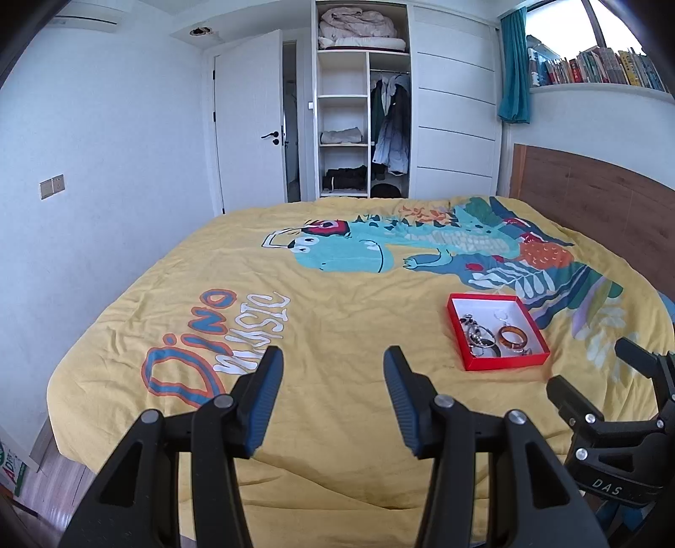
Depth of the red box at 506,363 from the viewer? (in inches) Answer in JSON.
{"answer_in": 15.9}

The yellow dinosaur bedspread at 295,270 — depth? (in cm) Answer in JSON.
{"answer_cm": 75.2}

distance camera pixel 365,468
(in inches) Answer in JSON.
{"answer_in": 11.0}

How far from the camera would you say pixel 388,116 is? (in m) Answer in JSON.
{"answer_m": 1.537}

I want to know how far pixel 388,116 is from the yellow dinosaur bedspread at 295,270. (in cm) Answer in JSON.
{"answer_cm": 147.7}

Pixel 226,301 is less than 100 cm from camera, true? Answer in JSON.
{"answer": true}

